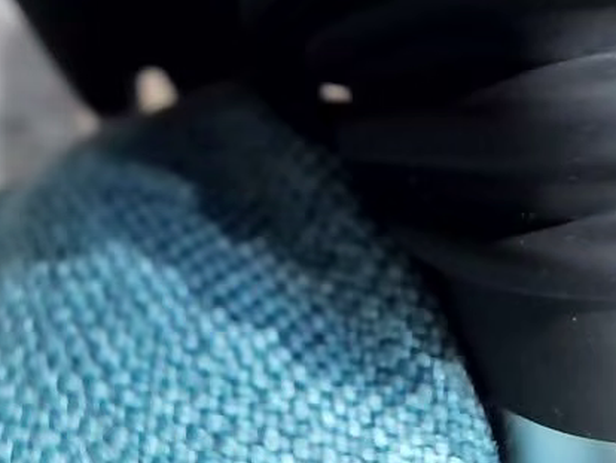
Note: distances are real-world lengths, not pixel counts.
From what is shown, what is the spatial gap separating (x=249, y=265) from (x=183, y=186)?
0.02 m

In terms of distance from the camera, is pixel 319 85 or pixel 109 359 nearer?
pixel 109 359

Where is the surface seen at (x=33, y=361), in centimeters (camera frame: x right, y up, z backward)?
(-3.7, -1.7, -5.9)

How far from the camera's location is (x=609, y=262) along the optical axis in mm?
68

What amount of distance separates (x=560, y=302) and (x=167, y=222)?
64 millimetres

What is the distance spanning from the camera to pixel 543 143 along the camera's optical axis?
6.6cm

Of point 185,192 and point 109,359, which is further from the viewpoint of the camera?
point 185,192

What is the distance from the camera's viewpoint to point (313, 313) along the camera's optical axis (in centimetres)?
7.7

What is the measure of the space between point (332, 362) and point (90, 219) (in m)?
0.05

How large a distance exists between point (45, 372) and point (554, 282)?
7.3 cm

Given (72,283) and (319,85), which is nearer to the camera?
(72,283)

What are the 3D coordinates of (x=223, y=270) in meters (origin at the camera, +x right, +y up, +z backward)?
(-0.014, -0.006, -0.076)

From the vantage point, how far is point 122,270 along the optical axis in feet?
0.23

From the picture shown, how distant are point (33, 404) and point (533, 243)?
7.3 cm

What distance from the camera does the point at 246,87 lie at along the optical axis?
104mm

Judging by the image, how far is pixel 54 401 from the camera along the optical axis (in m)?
0.06

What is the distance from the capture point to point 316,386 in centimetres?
7.0

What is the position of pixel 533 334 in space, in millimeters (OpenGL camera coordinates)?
(36, -17, -77)

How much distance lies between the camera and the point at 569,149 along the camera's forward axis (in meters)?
0.07

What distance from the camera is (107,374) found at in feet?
0.20
